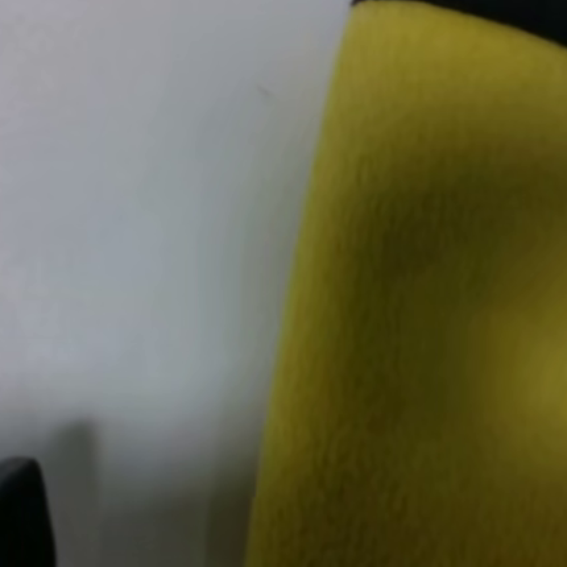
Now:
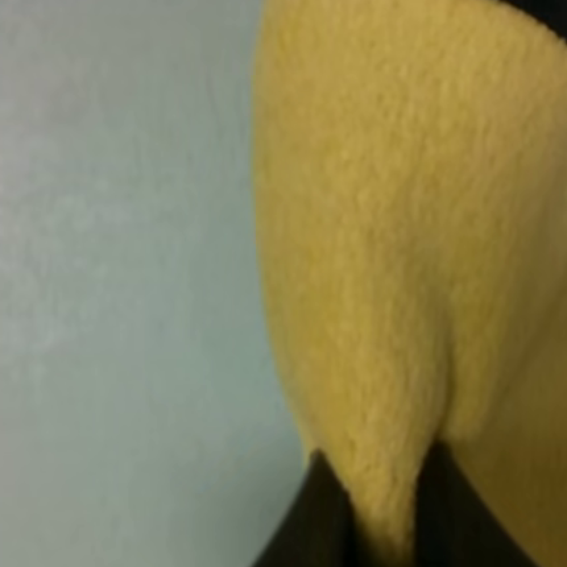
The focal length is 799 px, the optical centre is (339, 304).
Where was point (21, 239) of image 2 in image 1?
out of view
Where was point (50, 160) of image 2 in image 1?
out of view
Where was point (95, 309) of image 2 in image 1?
out of view
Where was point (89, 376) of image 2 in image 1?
out of view
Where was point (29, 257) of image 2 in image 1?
out of view
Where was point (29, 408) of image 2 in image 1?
out of view
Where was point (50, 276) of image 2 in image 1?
out of view
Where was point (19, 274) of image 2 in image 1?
out of view
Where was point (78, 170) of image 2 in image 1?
out of view
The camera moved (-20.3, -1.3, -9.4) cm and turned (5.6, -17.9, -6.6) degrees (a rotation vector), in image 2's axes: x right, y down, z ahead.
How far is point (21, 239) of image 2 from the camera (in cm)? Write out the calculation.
In image 1: out of view, so can't triangulate
Depth: about 22.0 cm
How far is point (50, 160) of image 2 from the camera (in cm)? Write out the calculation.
In image 1: out of view, so can't triangulate
Depth: about 22.0 cm
